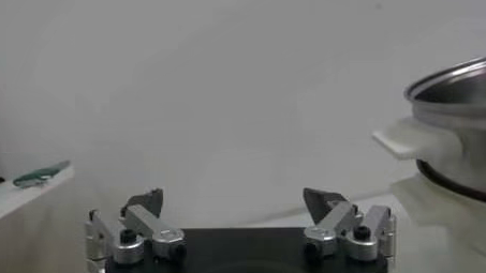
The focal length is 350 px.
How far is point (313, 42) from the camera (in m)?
0.62
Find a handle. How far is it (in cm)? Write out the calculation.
Position in the image: (416, 141)
Endpoints: (372, 136), (460, 142)
Apparent size = √((460 - 372)² + (142 - 136)²) = 88 px
Physical size ≈ 7.7 cm
Depth = focal length · physical size / apparent size = 350 · 7.7 / 88 = 30.6 cm
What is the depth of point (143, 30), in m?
0.66
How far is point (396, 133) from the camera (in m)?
0.31
